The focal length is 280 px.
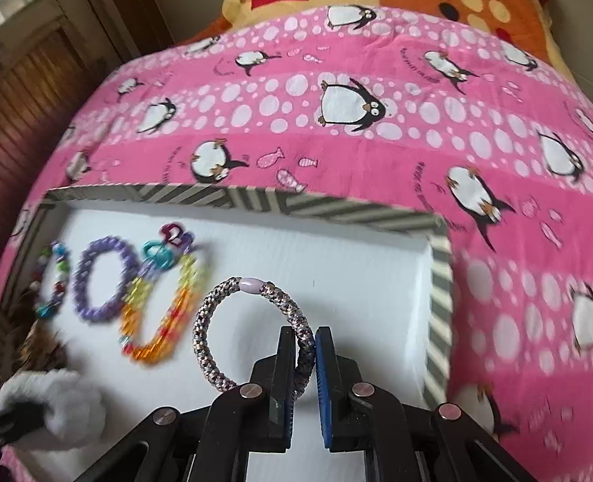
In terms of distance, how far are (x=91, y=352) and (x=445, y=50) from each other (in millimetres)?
395

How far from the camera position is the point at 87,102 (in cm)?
30.8

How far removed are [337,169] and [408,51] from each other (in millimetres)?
155

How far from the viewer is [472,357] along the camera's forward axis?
0.380ft

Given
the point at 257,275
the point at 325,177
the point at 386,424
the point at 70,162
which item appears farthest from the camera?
the point at 70,162

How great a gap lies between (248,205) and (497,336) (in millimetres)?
155

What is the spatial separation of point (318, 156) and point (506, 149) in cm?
14.9

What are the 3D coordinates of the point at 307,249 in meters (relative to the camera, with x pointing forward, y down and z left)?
(0.153, 0.004, -0.006)

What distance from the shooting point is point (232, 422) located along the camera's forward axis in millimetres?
60

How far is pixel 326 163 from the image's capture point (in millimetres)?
186

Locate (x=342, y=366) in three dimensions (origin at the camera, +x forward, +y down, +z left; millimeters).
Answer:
(90, 44, -16)

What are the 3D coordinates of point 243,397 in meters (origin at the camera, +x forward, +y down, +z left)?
(0.071, 0.045, 0.016)

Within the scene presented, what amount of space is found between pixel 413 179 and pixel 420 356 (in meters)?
0.113

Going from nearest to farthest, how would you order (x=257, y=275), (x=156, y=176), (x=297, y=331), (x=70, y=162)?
1. (x=297, y=331)
2. (x=257, y=275)
3. (x=156, y=176)
4. (x=70, y=162)

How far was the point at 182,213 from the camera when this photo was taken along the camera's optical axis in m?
0.171

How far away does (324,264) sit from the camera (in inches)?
5.83

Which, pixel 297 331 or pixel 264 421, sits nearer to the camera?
pixel 264 421

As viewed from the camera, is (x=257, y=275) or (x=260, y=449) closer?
(x=260, y=449)

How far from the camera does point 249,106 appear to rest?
0.217m

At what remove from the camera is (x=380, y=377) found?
0.118 m

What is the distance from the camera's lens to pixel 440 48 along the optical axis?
20.0cm

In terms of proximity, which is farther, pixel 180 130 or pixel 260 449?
pixel 180 130

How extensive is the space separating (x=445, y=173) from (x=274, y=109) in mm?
140
